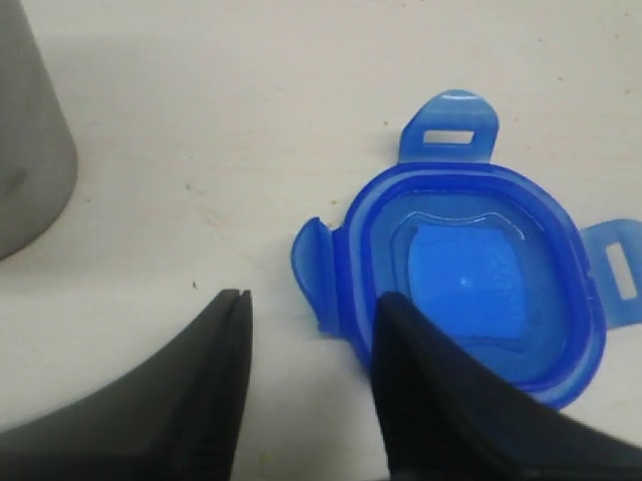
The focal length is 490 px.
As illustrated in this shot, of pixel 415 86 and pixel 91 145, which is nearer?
pixel 91 145

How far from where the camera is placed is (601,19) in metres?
0.226

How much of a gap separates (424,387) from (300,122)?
0.120 meters

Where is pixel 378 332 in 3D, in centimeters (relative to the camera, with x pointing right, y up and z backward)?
(1.4, -2.6, -11.3)

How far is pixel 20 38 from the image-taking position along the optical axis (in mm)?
107

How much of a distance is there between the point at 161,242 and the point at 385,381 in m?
0.082

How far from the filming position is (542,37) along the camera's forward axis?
21.5 cm

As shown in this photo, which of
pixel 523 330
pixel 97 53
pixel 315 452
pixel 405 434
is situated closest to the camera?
pixel 405 434

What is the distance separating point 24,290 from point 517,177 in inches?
6.18

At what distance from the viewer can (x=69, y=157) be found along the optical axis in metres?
0.148

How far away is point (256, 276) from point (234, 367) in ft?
0.177

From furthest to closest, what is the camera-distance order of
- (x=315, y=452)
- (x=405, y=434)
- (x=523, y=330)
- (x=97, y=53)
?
1. (x=97, y=53)
2. (x=523, y=330)
3. (x=315, y=452)
4. (x=405, y=434)

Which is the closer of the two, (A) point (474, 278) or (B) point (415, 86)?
(A) point (474, 278)

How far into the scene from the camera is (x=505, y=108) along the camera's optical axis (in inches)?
7.66

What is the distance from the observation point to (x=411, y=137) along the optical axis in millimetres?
169

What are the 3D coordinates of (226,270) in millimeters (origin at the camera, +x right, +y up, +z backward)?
(-28, -16, -150)

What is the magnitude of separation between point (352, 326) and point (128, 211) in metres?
0.077

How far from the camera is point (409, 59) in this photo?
199mm

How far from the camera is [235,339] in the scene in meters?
0.098

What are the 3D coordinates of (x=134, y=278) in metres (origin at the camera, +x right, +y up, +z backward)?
(-0.054, -0.018, -0.145)

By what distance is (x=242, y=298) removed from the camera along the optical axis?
4.31 inches

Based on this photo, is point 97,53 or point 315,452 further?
point 97,53
